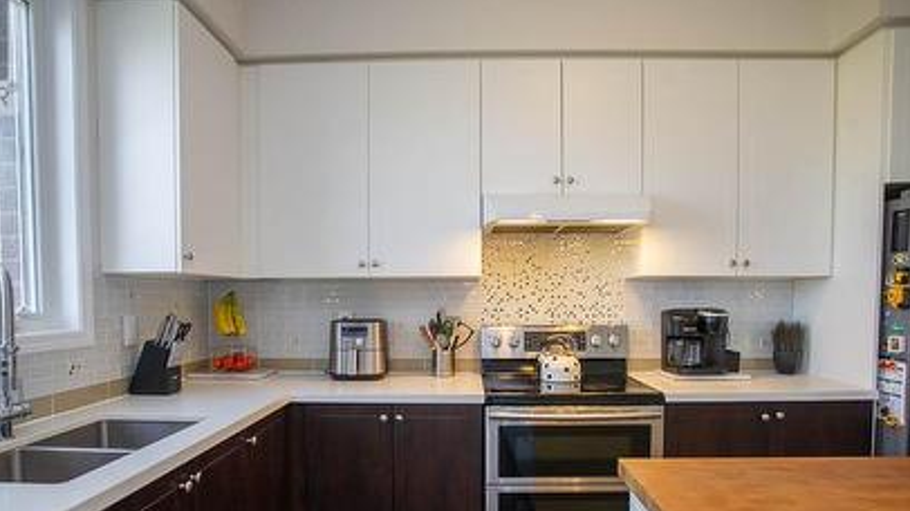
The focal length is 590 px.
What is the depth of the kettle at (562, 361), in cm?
258.8
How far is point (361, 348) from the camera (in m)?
2.727
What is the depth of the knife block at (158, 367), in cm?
231.1
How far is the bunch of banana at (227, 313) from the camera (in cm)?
289.5
